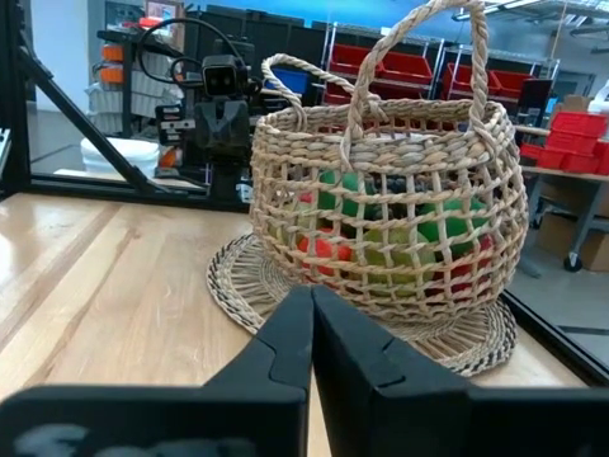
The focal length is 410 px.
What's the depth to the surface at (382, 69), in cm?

413

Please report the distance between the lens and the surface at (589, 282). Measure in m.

3.00

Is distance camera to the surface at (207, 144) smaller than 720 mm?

Yes.

